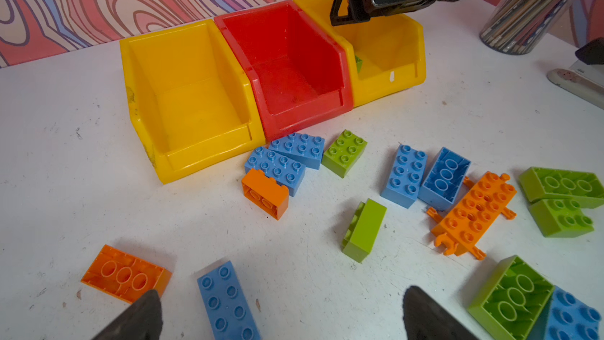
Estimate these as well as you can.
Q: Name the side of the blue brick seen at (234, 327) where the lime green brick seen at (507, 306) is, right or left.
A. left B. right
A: B.
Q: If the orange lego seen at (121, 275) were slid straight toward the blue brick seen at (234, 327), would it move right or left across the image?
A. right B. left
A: A.
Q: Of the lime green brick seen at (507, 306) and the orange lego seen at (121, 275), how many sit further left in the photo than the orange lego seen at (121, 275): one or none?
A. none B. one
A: A.
